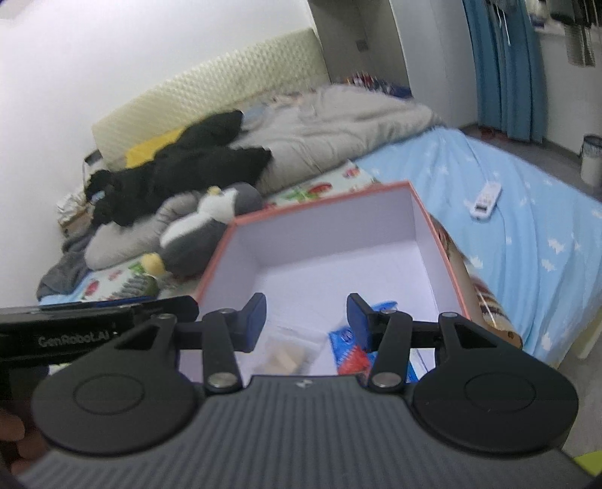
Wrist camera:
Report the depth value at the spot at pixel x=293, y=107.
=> 116.5 centimetres
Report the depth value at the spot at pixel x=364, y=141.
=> 80.7 centimetres
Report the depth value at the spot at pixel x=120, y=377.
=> 4.8 centimetres
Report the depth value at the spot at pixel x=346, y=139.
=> 81.6 centimetres
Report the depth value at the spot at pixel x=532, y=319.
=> 26.1 centimetres
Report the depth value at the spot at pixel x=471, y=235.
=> 43.4 centimetres
